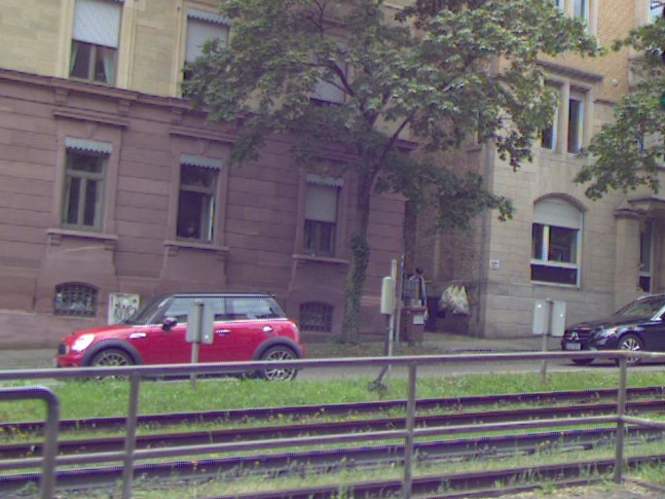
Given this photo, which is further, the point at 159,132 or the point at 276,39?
the point at 159,132

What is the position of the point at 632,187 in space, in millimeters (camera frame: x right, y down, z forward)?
(9132, -1812, 30576)

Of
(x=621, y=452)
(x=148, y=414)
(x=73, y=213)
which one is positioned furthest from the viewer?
(x=73, y=213)

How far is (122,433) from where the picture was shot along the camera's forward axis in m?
9.38

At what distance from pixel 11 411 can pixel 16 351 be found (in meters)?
9.48

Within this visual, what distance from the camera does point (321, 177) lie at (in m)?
25.8

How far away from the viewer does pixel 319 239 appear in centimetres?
2625

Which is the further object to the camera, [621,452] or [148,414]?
[148,414]

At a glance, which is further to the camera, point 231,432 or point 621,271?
point 621,271

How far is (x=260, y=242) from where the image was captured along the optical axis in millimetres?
24981

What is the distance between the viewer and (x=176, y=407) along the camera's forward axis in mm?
11201

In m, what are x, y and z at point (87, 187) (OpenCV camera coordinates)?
(-6.71, -1.64, 28.00)

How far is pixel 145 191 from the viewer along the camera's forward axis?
23.5 meters

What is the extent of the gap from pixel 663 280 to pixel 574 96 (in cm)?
628

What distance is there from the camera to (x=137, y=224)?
76.7 ft

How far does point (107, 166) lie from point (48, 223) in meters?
1.87

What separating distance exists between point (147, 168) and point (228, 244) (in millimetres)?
2649

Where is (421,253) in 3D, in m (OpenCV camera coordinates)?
(2.75, 0.13, 31.14)

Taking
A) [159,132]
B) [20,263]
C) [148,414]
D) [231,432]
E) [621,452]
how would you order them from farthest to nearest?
[159,132]
[20,263]
[148,414]
[231,432]
[621,452]

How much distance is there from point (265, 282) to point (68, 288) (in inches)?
190

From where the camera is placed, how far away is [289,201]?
25351 millimetres

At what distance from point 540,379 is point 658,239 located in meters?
18.6

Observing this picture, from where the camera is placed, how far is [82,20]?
23.1 metres
